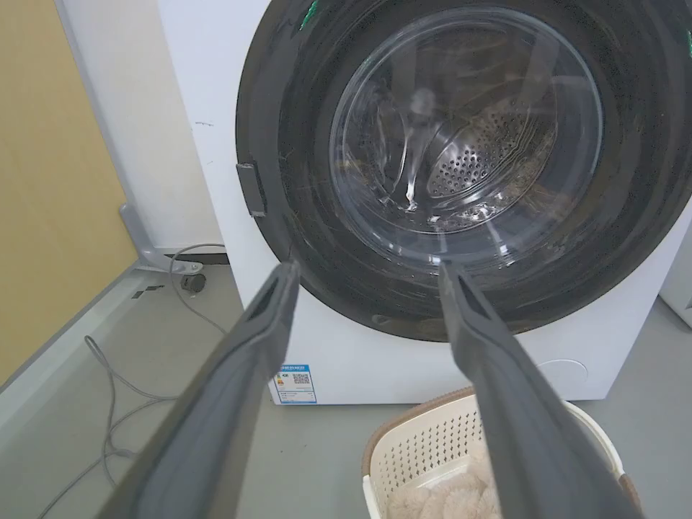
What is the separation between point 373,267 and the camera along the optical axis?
0.47 meters

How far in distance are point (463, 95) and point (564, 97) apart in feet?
0.36

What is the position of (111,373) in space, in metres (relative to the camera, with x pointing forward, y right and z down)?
(0.840, -0.531, 0.259)

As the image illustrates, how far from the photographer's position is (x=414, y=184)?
45.5 centimetres

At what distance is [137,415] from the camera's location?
73.8 cm

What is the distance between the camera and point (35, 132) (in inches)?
31.05

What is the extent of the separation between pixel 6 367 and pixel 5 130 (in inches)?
18.92

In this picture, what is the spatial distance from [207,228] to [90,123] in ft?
1.28

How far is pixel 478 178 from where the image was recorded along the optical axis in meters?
0.44

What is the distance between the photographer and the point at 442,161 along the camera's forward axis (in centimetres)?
43.5

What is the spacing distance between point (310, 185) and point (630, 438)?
680 millimetres

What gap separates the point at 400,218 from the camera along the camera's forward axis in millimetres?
479

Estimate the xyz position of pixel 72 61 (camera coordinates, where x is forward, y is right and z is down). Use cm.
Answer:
(85.6, -65.5, -47.4)

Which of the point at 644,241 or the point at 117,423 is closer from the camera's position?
the point at 644,241

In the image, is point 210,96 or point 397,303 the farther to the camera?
point 397,303

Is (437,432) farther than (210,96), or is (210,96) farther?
(437,432)

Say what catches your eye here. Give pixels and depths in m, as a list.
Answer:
- yellow wall panel (6, 201): 0.740 m

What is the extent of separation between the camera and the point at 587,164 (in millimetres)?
384
